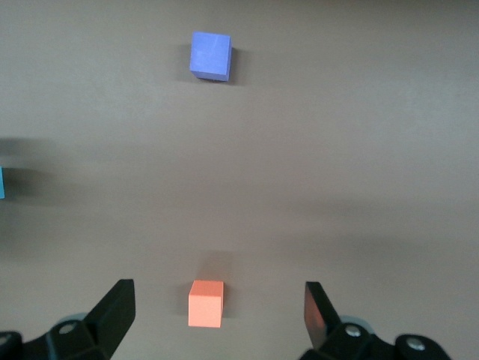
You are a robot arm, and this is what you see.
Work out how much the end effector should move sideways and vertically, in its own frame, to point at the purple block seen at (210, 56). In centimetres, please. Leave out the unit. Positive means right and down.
-3.6, -22.4
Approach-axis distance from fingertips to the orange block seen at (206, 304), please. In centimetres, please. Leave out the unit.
35.1
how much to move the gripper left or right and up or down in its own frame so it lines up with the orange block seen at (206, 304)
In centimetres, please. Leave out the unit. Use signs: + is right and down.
-5.1, 21.0
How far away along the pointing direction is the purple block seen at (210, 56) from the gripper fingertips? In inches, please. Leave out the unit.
13.0
